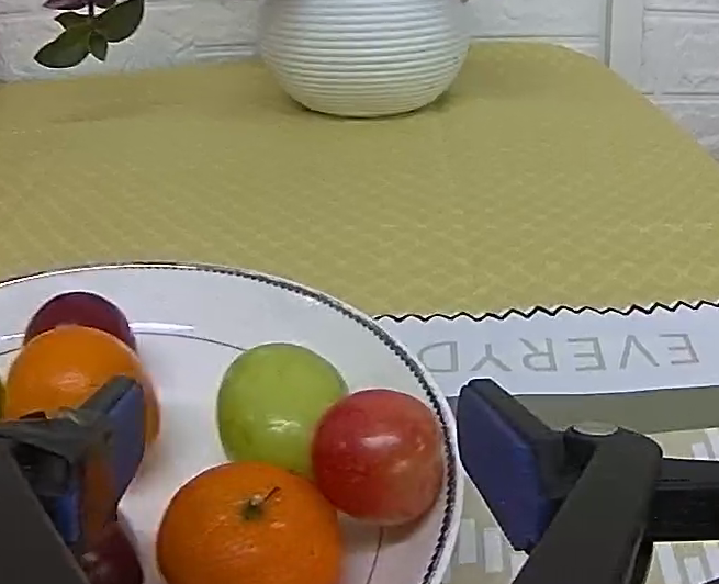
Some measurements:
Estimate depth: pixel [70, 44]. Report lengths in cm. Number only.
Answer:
48.8
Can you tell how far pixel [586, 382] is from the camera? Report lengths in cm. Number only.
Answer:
27.3
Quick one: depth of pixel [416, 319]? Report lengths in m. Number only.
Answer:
0.309
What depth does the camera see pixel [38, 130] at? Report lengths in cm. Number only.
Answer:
52.5
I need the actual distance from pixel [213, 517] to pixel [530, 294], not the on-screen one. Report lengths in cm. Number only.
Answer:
18.8
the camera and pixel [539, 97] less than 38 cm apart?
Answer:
No
